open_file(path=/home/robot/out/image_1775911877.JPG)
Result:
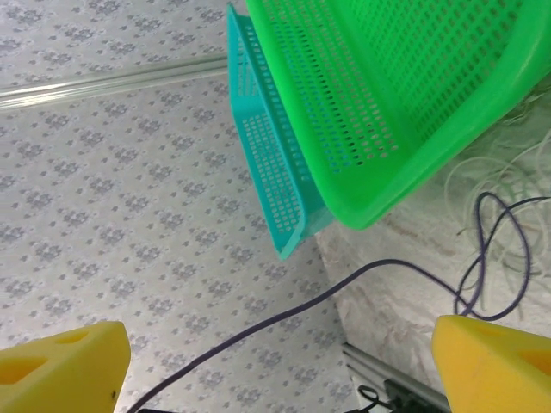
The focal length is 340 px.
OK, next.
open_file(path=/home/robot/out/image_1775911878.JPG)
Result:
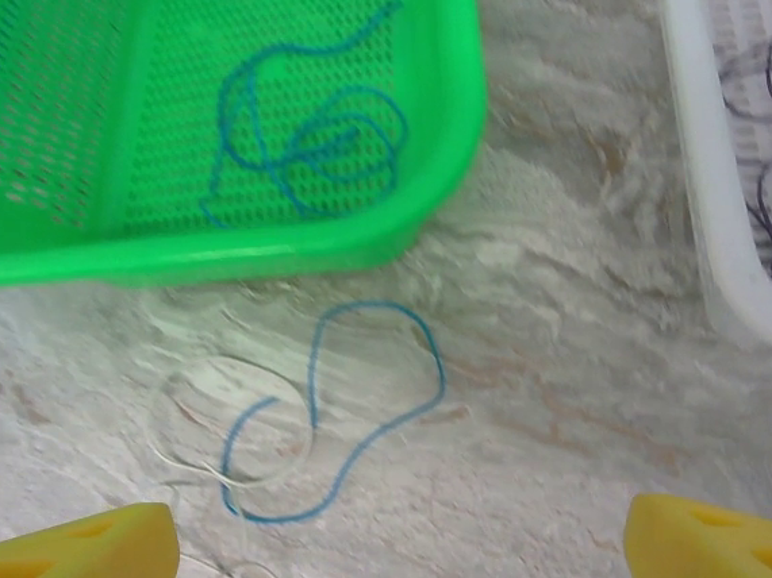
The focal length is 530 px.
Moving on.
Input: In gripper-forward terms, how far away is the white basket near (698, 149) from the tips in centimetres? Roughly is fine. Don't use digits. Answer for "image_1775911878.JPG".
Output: eleven centimetres
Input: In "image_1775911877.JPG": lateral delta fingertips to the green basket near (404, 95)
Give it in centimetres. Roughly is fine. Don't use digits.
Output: right by twelve centimetres
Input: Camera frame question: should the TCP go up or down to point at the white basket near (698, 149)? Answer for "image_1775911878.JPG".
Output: up
